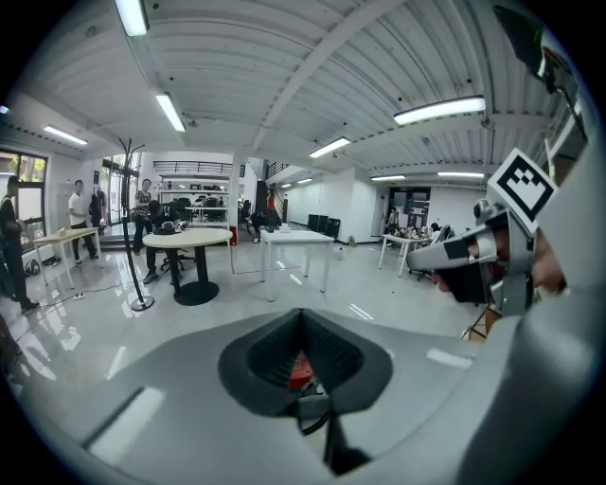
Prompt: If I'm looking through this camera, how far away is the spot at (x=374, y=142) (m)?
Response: I'd estimate 2.285 m.

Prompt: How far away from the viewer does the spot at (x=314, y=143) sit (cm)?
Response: About 284.4 cm.

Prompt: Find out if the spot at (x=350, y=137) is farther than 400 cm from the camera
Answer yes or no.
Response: no

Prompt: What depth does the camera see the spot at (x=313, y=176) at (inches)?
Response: 216.3 in.

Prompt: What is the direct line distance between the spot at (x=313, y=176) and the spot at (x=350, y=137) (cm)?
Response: The distance is about 308.6 cm.

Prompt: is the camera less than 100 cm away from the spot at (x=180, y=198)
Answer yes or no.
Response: no

